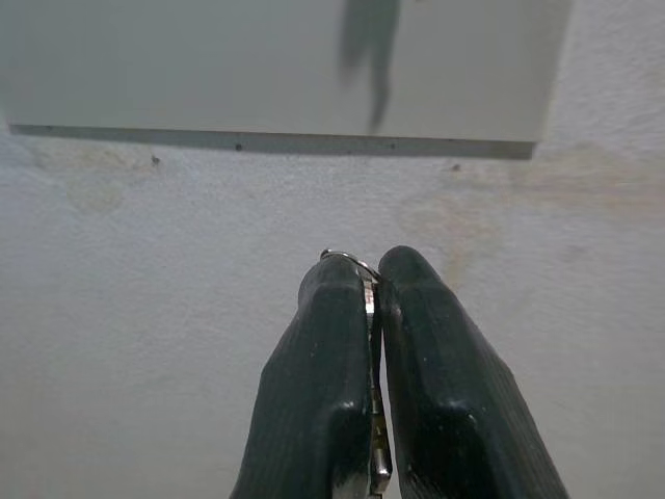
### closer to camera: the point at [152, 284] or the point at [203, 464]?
The point at [152, 284]

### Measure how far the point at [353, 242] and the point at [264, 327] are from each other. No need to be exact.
Roughly 9cm

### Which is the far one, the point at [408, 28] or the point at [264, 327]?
The point at [264, 327]

